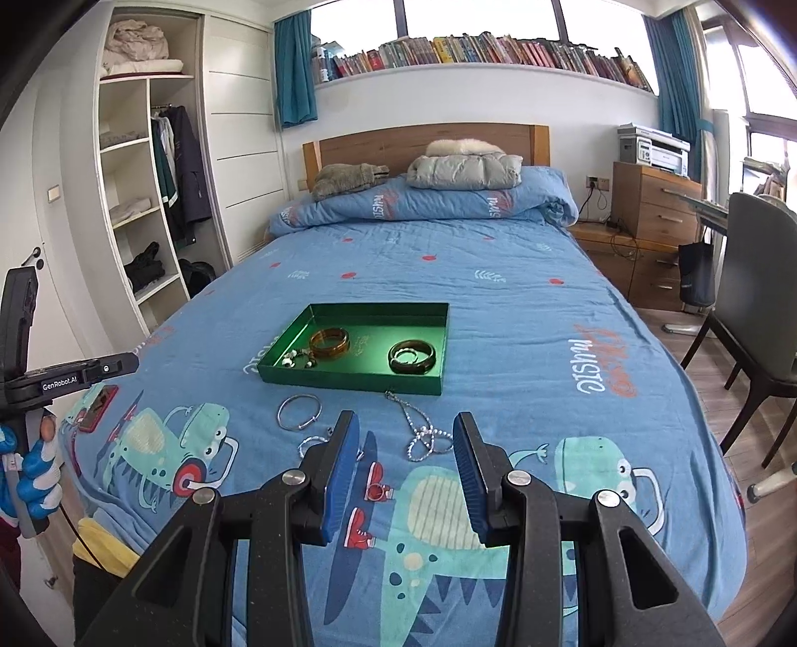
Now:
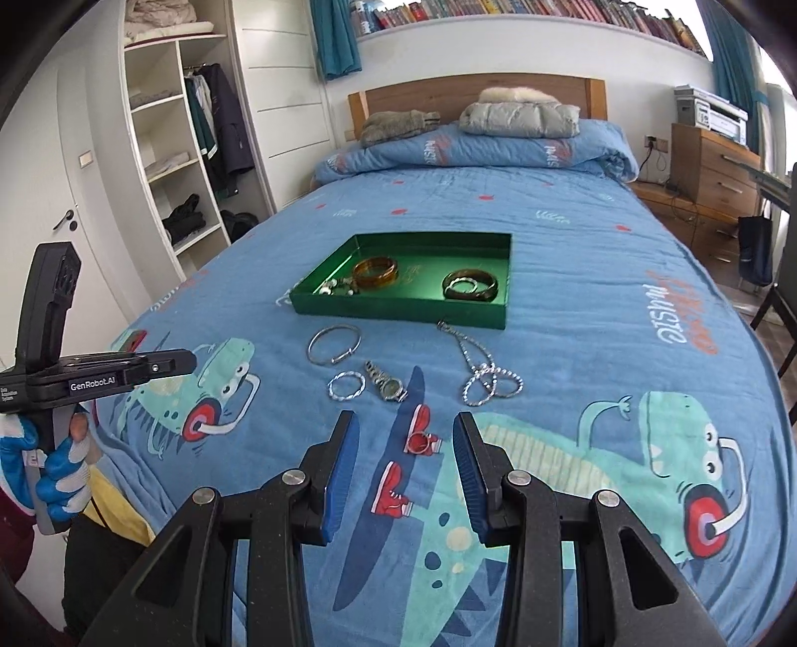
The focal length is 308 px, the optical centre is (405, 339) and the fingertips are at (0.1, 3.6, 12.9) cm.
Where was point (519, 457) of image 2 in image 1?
[455, 499]
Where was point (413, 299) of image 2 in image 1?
[364, 374]
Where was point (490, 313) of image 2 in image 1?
[428, 383]
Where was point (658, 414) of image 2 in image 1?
[573, 456]
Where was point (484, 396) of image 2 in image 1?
[425, 453]
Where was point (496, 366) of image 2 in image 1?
[433, 428]
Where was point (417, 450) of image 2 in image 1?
[375, 498]
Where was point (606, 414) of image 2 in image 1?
[526, 461]
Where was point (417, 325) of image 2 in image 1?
[367, 394]
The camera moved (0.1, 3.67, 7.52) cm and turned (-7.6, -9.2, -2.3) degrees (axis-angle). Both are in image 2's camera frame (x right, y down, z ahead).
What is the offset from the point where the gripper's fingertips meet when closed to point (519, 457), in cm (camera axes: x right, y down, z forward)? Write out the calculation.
In image 1: (455, 499)
Lens distortion: too large to triangulate
Estimated depth ≈ 22.7 cm
Right of the camera ≈ 9.4 cm
Down from the camera ≈ 9.7 cm
Offset = (right, down, depth) - fingertips = (9.4, 9.7, 22.7) - (0.1, 3.6, 12.9) = (9.3, 6.1, 9.8) cm
If I closed now, would that point be between the fingertips? no
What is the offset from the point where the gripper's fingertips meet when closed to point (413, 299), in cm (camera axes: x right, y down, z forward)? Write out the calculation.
In image 1: (364, 374)
Lens distortion: small
Corrected for the turn = (364, 374) rotated by (7.6, 9.2, 2.3) degrees = (413, 332)
Shift in y = 332 - 299 = 33 px
Pixels from centre = 332 - 339 = -7 px
Depth = (focal length × move down - pixels from centre × move ahead) / shift = (308 × 3.67 - (-7) × 7.52) / 33 = (1130.36 - (-52.64)) / 33 = 1183 / 33 = 35.8 cm
Right of the camera = (x - centre x) × depth / focal length = (413 - 405) × 35.8 / 308 = 0.9 cm
Down from the camera = (y - centre y) × depth / focal length = (299 - 339) × 35.8 / 308 = -4.6 cm
Offset = (right, down, depth) - fingertips = (0.9, -4.6, 35.8) - (0.1, 3.6, 12.9) = (0.8, -8.2, 22.9) cm
If I closed now, would that point be between the fingertips? no
